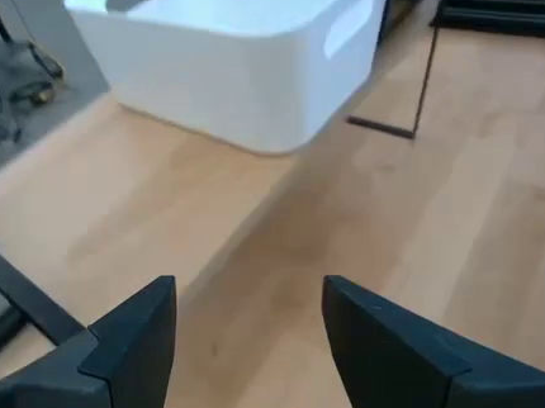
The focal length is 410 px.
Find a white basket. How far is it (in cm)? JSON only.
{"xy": [241, 62], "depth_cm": 22.6}
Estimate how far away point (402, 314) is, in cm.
7.9
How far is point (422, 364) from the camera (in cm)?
6.2
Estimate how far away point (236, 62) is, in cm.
22.7
